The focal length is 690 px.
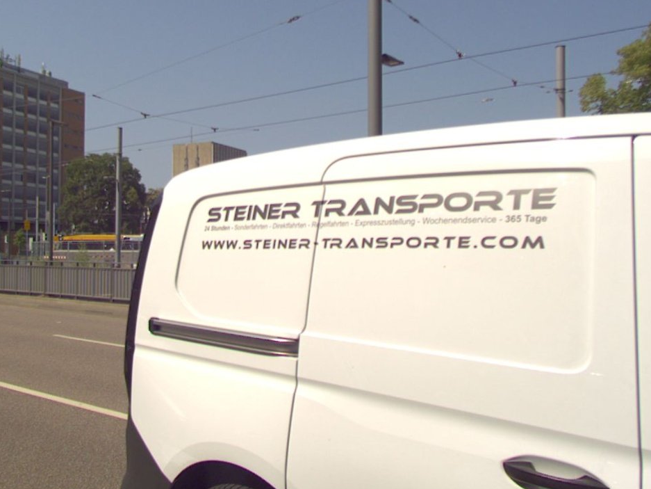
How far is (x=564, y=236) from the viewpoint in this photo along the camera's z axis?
5.67 feet

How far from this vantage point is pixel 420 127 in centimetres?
208

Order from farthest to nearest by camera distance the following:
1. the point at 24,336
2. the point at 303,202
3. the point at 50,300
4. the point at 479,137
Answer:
the point at 50,300 → the point at 24,336 → the point at 303,202 → the point at 479,137

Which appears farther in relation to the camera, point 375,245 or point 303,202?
point 303,202

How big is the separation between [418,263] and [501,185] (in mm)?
313

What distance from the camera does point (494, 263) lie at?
1.76 m

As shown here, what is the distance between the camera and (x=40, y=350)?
963cm

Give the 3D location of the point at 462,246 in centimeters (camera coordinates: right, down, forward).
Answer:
(36, 0, 194)

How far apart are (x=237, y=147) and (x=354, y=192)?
0.60 meters

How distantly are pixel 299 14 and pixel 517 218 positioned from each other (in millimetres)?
967

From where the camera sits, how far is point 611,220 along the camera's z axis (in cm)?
167

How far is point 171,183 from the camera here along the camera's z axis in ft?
8.75

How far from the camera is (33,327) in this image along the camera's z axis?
12.8 m

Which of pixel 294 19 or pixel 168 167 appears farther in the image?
pixel 168 167

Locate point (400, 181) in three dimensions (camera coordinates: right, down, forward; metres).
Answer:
(0.21, -0.18, 2.05)

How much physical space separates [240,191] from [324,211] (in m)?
0.39

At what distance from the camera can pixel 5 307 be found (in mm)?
17523

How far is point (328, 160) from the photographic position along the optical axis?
2.27 metres

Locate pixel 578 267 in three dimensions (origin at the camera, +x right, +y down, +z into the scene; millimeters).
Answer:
(564, 49, 1665)

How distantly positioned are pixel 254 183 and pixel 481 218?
0.85 metres

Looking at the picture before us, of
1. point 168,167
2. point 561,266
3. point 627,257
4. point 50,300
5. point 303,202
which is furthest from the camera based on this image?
point 50,300

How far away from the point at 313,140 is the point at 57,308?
611 inches

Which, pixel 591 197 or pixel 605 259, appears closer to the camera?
pixel 605 259
